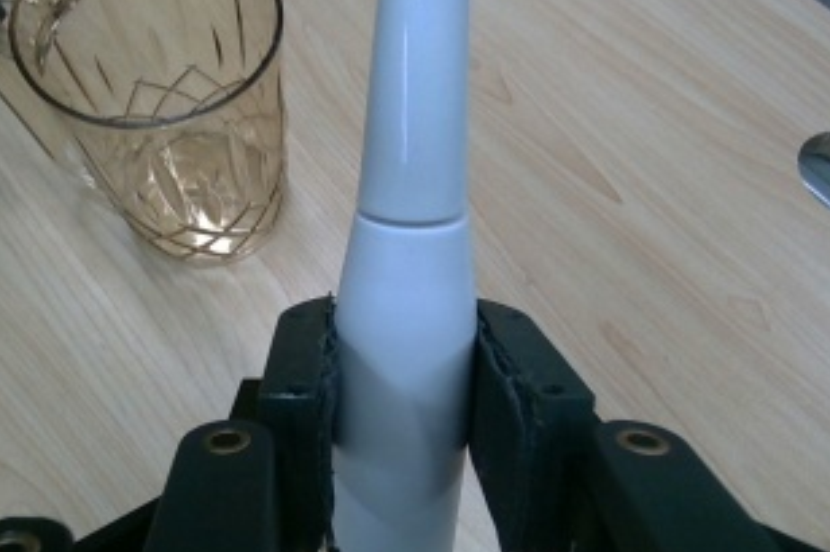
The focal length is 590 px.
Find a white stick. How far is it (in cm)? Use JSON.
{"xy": [408, 300], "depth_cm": 8.6}
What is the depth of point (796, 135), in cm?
29.0
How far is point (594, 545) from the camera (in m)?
0.071
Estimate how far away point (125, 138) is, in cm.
15.8
